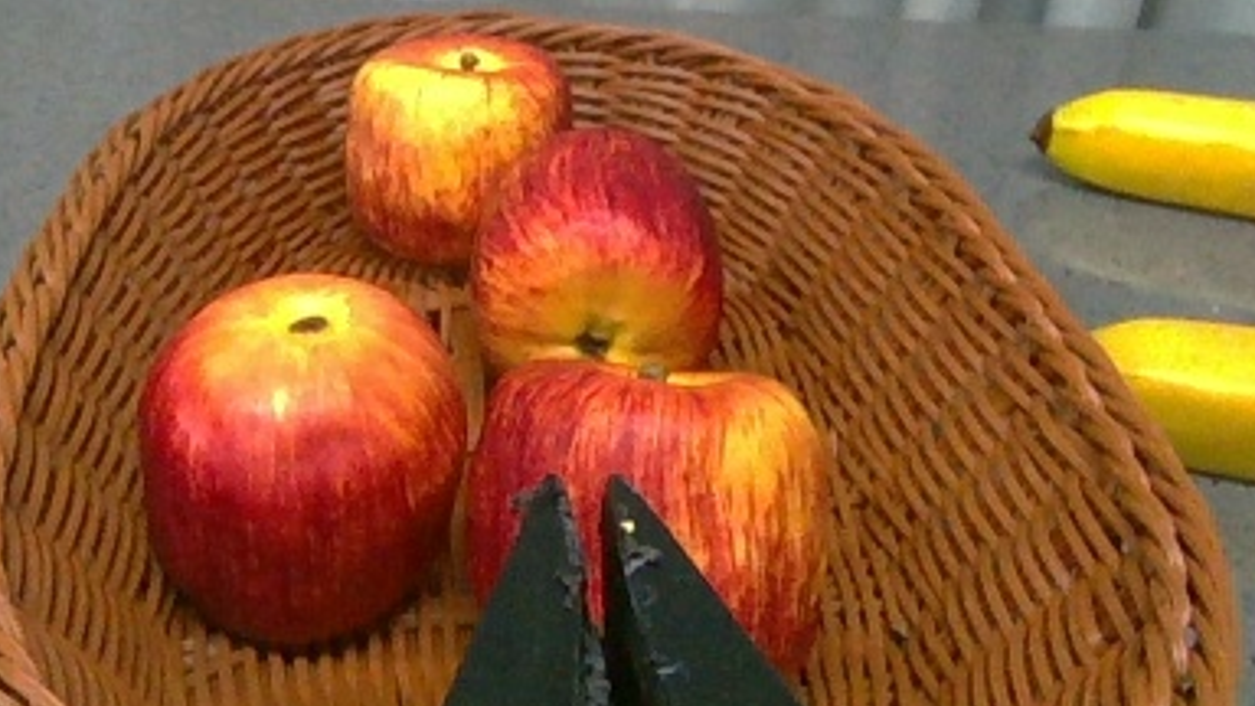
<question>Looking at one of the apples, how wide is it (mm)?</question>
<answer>64 millimeters</answer>
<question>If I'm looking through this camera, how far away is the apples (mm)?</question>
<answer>245 millimeters</answer>
